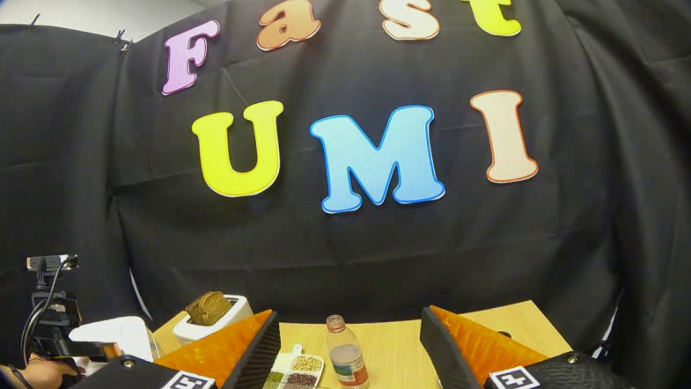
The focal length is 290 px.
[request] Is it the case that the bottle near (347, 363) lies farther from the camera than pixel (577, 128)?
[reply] No.
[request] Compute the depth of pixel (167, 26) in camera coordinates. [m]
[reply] Around 0.774 metres.
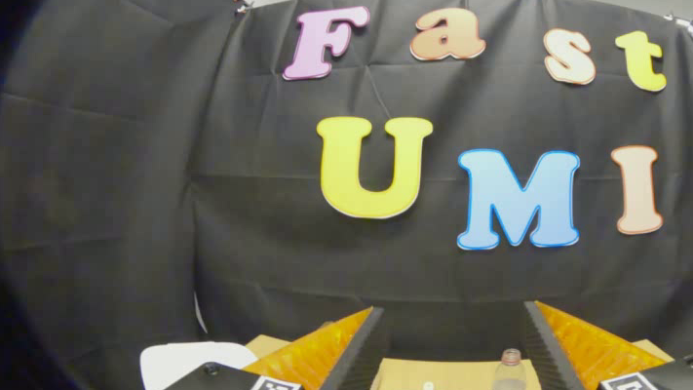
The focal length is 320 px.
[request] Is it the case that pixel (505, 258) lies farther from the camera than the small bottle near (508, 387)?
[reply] Yes.
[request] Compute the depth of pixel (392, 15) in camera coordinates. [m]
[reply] Around 0.962 metres.
